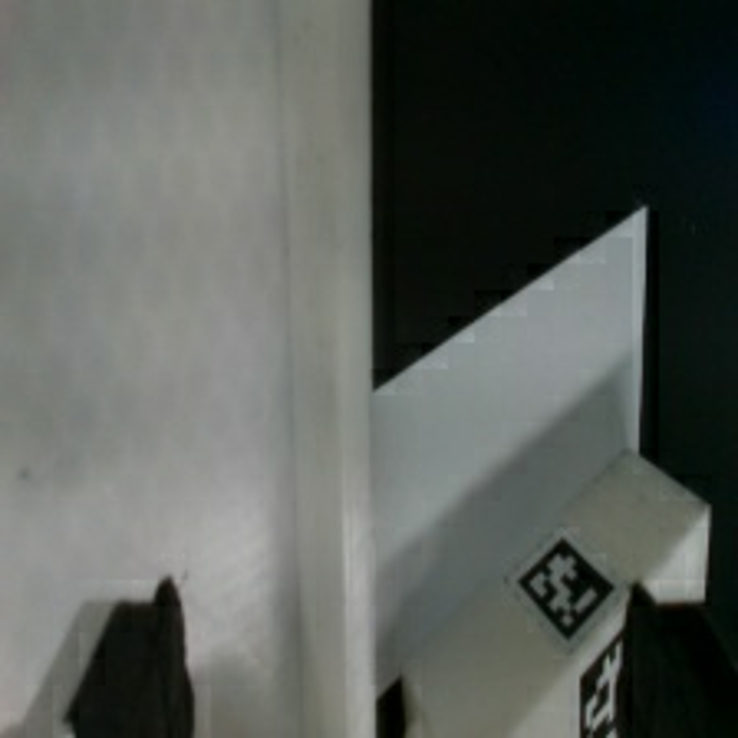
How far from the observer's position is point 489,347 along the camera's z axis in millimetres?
152

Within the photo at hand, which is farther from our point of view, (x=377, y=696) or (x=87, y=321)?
(x=377, y=696)

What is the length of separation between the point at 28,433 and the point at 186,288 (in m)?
0.031

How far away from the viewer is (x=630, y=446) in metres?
0.196

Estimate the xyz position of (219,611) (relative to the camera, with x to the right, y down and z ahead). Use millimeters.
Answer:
(-35, 31, 117)

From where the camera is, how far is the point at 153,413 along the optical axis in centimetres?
10.4

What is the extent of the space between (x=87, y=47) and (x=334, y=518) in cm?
6.5

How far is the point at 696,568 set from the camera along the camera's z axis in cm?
17.5

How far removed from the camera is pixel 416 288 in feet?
0.447

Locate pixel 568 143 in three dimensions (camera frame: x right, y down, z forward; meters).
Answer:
(0.058, -0.037, 0.156)

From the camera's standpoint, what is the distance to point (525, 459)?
16.8 cm

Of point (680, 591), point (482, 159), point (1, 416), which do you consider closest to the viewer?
point (1, 416)

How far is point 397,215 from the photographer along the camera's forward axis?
0.426 ft

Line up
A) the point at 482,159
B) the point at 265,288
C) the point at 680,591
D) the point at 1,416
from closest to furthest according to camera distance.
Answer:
the point at 1,416, the point at 265,288, the point at 482,159, the point at 680,591

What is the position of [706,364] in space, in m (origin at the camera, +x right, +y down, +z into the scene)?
(0.137, 0.000, 0.216)

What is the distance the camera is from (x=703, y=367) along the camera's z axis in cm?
21.4

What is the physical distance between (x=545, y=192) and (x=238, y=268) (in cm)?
9.3

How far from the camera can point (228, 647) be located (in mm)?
120

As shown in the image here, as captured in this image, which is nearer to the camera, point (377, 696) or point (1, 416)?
point (1, 416)

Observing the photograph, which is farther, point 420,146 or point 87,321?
point 420,146

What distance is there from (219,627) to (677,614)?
0.091m

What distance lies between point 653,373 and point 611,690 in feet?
0.244

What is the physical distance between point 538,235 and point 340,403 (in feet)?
0.274
